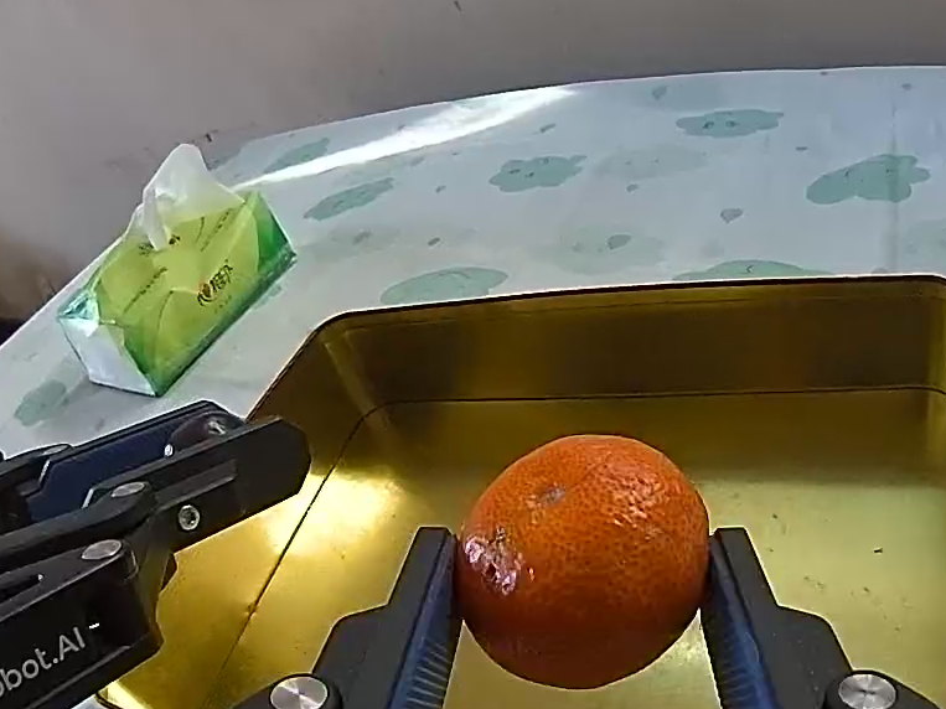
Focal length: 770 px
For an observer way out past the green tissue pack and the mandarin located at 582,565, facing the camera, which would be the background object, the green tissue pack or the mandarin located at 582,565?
The mandarin

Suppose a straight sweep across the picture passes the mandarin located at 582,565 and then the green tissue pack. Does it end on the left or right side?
Left

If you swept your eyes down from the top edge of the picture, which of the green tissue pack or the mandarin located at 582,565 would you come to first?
The green tissue pack

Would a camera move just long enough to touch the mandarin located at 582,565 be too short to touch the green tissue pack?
Yes

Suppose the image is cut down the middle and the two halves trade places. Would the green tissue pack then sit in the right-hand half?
Yes

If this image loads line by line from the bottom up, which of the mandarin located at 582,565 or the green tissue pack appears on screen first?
The mandarin

